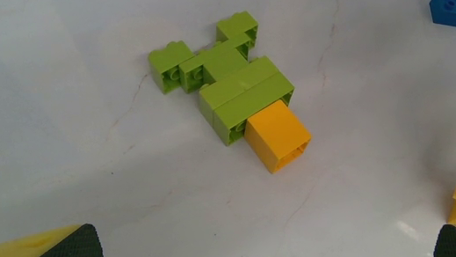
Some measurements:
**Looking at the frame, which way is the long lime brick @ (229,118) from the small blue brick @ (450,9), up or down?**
Down.

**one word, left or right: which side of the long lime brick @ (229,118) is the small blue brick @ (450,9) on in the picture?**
Right.

